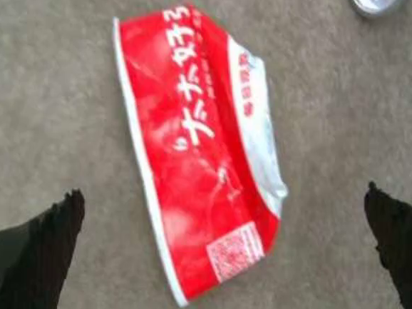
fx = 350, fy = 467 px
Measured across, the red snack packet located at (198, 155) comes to 3.7 inches.
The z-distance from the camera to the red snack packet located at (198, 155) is 9.4 inches.
